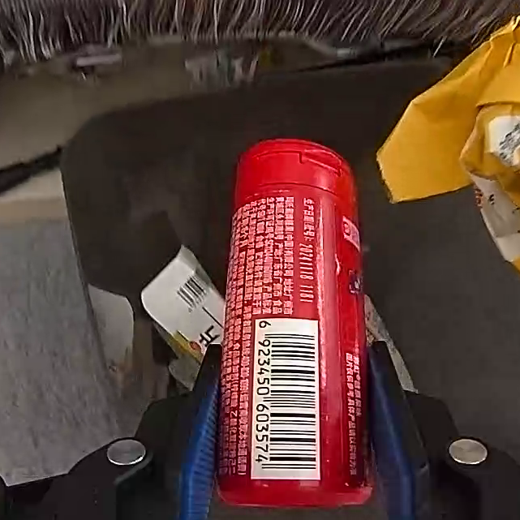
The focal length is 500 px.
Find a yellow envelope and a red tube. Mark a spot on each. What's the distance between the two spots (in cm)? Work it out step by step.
Yellow envelope: pixel (498, 126), depth: about 12.0 cm
Red tube: pixel (290, 429), depth: about 9.3 cm
Offset across the image: about 8.5 cm
Depth offset = 12.0 - 9.3 = 2.7 cm
Straight-line distance = sqrt(offset across the image^2 + depth offset^2) = sqrt(8.5^2 + 2.7^2) = 8.9 cm
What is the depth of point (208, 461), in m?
0.09
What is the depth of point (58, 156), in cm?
35.5
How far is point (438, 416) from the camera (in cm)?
8.7
